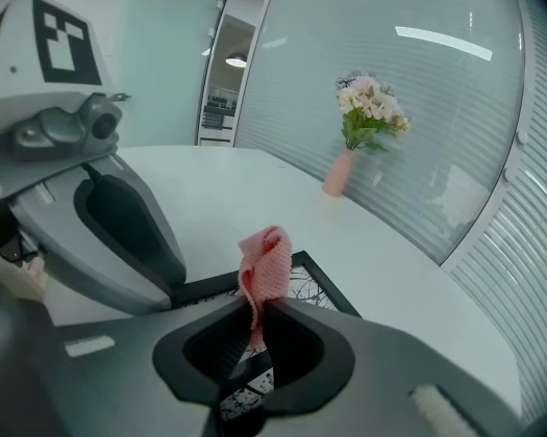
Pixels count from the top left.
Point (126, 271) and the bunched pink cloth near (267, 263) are 83 millimetres apart.
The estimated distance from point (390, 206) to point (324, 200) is 200 millimetres.
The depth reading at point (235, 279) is 128 millimetres.
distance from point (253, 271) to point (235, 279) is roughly 34 millimetres
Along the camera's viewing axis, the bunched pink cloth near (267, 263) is 103 millimetres out.
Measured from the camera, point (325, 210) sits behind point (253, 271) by 224 millimetres.
